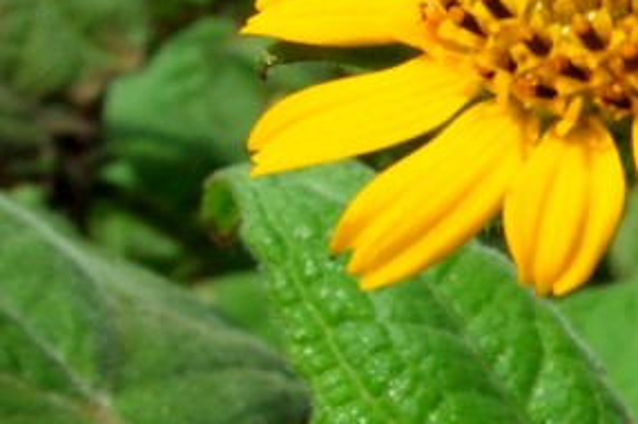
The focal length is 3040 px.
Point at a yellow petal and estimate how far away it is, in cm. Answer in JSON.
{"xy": [358, 114], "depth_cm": 14.5}
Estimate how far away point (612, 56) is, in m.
0.146
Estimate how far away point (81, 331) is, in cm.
19.2
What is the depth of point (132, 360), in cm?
19.7
